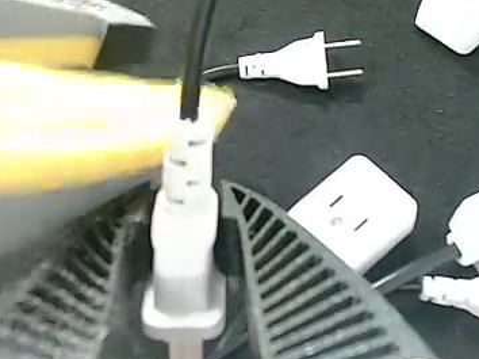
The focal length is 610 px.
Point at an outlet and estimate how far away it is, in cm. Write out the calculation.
Position in the image: (359, 213)
Edge pixels: (323, 181), (394, 246)
Apparent size = √((394 − 323)² + (246 − 181)²) = 96 px
Actual size ≈ 3.2 cm
Depth = focal length × actual size / apparent size = 610 × 3.2 / 96 = 20.3 cm
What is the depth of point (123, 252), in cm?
10.5
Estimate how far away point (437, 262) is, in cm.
20.7
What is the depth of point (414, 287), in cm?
21.1
